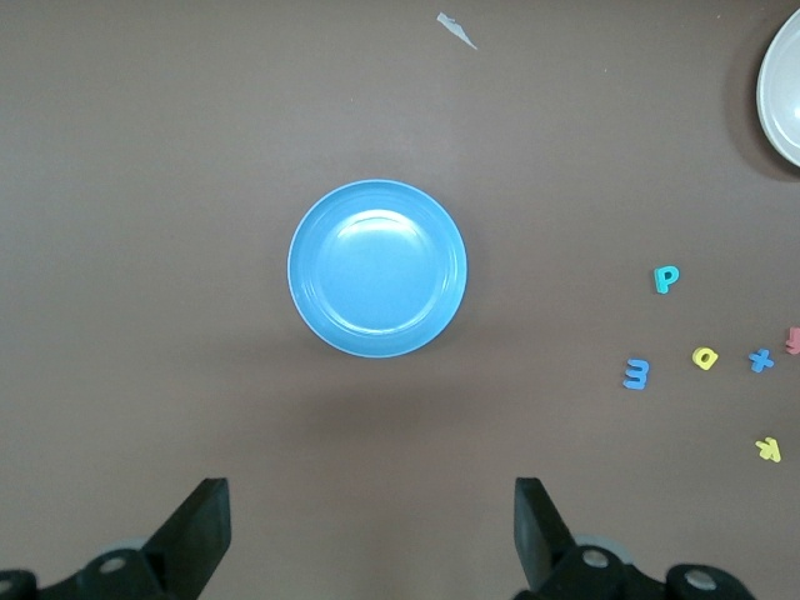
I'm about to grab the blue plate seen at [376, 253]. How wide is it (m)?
0.197 meters
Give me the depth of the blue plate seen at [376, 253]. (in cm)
55.0 centimeters
